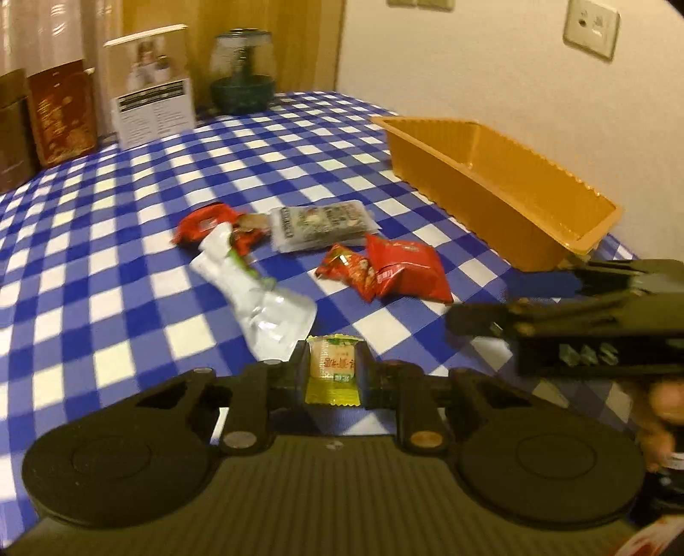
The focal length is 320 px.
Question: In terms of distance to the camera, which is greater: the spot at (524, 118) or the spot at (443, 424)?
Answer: spot at (524, 118)

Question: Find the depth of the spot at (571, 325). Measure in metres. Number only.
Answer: 0.091

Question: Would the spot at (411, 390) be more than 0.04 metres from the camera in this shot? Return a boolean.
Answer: True

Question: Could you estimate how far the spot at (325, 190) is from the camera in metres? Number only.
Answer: 0.328

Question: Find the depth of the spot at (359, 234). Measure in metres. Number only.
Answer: 0.254

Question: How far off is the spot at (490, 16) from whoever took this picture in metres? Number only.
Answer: 0.356

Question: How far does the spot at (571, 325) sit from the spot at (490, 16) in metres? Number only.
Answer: 0.545

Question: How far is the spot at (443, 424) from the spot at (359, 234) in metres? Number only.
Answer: 0.200

